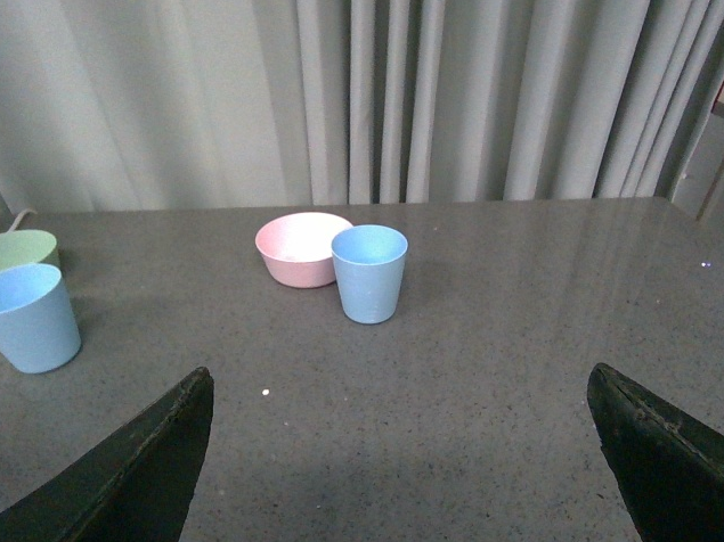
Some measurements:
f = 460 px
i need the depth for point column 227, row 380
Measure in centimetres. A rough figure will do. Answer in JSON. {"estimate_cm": 41}
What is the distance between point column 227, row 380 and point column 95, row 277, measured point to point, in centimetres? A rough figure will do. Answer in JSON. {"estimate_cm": 28}
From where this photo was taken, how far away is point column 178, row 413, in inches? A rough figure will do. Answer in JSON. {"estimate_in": 3}
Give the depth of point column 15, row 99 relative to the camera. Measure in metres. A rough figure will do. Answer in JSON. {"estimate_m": 0.63}
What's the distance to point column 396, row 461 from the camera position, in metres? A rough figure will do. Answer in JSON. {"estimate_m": 0.34}
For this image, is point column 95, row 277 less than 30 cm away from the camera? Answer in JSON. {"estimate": false}
